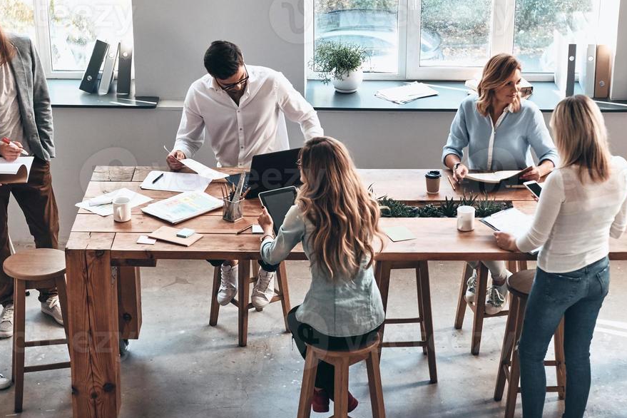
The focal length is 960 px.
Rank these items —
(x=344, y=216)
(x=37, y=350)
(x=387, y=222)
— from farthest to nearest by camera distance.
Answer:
1. (x=37, y=350)
2. (x=387, y=222)
3. (x=344, y=216)

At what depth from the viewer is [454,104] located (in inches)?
221

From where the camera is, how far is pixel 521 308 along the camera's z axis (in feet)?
13.1

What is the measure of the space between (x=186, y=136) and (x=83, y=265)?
4.02 feet

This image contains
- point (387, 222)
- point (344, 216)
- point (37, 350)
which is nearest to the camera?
point (344, 216)

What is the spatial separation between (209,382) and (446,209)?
136 cm

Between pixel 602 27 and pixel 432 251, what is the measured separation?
2.85 metres

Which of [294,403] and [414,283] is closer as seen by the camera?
[294,403]

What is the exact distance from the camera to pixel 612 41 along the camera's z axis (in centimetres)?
565

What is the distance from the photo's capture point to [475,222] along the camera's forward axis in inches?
154

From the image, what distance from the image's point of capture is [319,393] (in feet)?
11.9

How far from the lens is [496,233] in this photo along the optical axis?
3.74 meters

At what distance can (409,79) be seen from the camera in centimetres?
609

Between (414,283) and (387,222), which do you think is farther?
(414,283)

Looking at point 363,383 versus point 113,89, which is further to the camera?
point 113,89

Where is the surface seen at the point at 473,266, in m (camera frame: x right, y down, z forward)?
(0.80, 0.29, 4.77)

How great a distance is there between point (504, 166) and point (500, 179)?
367 mm

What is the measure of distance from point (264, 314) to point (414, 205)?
1.28 meters

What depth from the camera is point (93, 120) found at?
223 inches

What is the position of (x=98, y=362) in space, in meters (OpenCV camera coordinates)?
(-0.87, 0.62, 3.91)

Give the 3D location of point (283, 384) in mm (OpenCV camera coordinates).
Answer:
(-137, 803, 4406)

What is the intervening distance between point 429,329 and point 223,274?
1.20 m

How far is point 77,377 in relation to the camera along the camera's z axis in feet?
12.8
